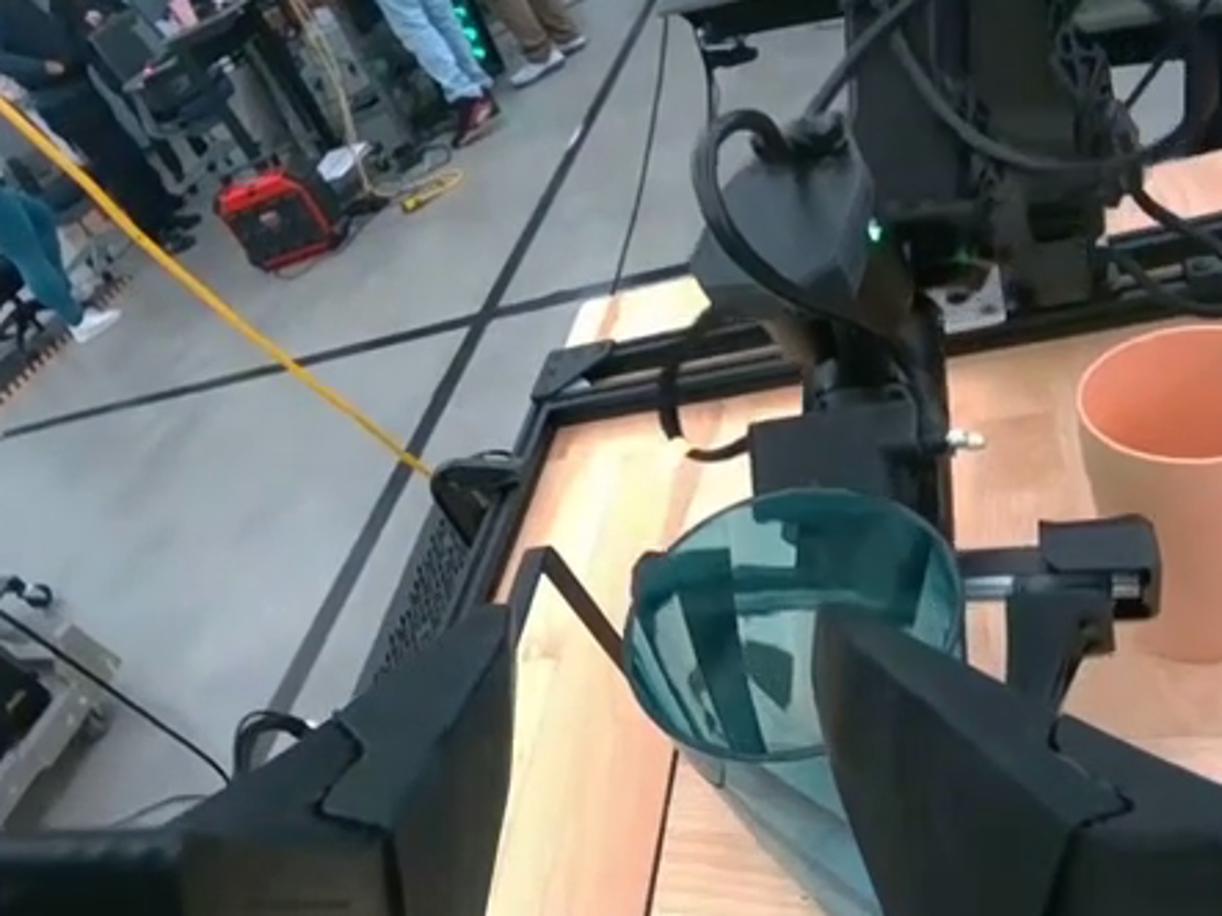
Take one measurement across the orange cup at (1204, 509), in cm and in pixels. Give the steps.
Actual span ~ 14.0 cm
Edge pixels: (1204, 326), (1204, 660)
Span in pixels = 660 - 326 = 334 px
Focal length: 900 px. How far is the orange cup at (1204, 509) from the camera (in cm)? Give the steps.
Depth = focal length * actual span / span in pixels = 900 * 14.0 / 334 = 37.7 cm
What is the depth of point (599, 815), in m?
0.445
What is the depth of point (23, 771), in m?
1.907
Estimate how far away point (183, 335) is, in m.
4.037
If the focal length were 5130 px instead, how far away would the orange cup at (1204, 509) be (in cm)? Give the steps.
Depth = focal length * actual span / span in pixels = 5130 * 14.0 / 334 = 215.0 cm
